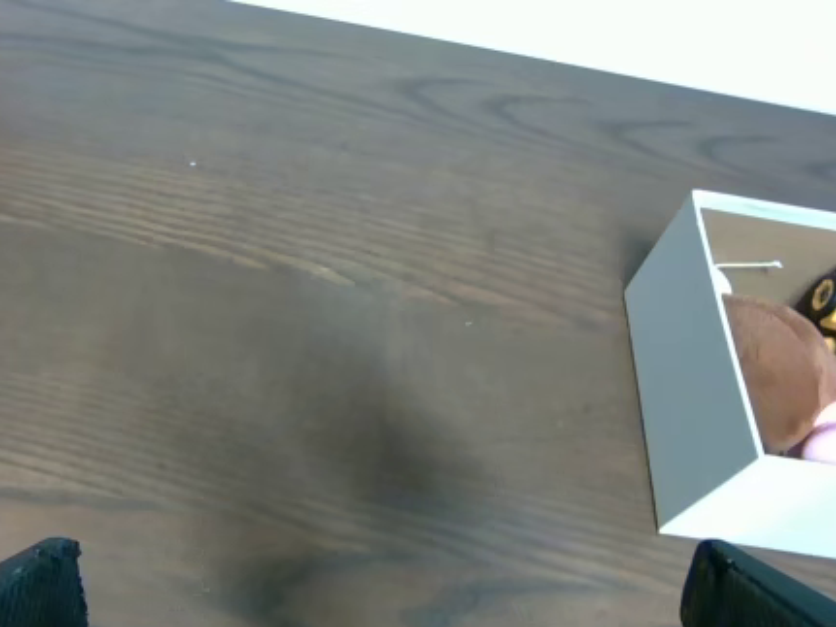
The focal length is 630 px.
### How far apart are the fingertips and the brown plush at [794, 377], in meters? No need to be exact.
0.34m

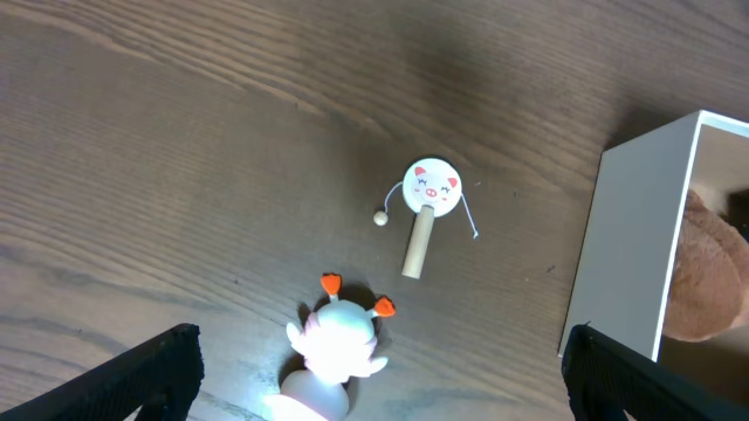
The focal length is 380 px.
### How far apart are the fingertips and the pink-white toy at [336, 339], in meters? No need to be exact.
0.18m

